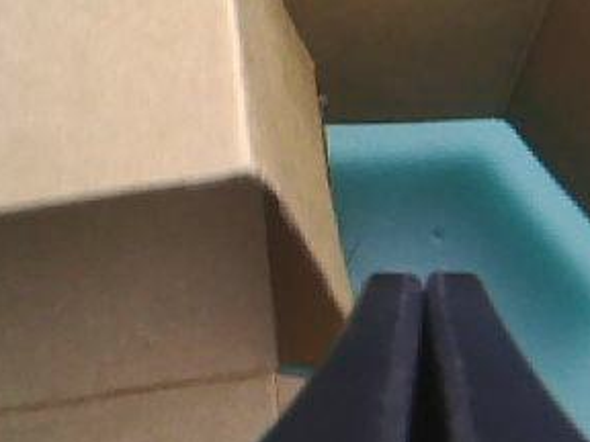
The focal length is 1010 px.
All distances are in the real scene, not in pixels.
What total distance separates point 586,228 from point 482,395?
368 millimetres

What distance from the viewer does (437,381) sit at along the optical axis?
9.9cm

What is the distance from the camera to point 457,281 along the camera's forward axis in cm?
11.6

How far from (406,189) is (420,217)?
0.014 metres

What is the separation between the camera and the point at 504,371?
95 mm

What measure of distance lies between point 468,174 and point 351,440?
0.374 m

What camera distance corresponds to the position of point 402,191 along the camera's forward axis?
0.449 meters

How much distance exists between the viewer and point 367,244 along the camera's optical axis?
1.455 feet

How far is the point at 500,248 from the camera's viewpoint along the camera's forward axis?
441 millimetres

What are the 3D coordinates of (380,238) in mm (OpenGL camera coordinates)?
(37, -8, -444)

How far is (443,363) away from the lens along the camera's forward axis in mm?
98

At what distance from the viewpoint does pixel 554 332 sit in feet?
1.411

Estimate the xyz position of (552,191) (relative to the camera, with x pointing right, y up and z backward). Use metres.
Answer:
(0.115, 0.012, -0.447)

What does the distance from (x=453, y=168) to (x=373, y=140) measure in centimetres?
3.8

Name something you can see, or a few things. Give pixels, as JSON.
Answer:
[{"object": "box", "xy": [3, 46]}]
